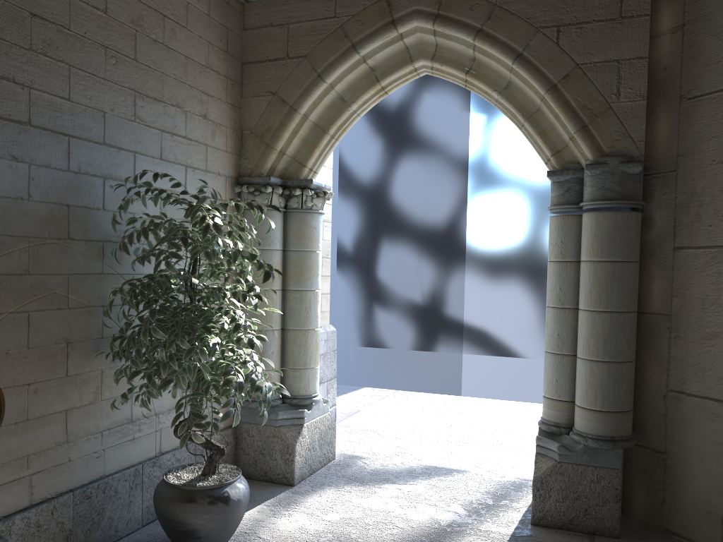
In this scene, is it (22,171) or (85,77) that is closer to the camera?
(22,171)

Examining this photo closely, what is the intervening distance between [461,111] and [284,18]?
77.2 inches

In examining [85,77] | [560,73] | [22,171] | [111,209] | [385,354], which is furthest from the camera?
[385,354]

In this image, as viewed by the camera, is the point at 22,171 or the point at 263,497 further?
the point at 263,497

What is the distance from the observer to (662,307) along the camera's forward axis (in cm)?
299

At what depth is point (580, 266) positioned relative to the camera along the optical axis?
302cm

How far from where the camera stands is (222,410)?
3.52 m

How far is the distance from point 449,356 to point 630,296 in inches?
260

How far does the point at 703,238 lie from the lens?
110 inches

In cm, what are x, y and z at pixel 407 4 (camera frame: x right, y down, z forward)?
(24, -151, 320)

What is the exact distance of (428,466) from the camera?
392 cm

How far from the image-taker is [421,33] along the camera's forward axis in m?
3.26

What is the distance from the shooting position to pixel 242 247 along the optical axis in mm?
2821

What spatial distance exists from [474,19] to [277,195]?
139cm

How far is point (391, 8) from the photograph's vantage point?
3.23 meters

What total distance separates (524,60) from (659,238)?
1078 mm

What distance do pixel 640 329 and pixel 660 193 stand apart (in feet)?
2.21

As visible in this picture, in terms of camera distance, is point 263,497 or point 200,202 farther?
point 263,497

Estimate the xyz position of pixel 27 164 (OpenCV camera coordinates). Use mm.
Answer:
(-1217, -496, 2277)

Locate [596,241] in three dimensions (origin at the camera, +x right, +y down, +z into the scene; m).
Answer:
(1.09, -0.27, 2.90)

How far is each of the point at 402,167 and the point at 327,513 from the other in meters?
3.03

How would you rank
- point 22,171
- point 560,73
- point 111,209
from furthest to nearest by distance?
point 560,73 → point 111,209 → point 22,171

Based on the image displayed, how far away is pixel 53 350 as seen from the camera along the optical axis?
7.93 feet
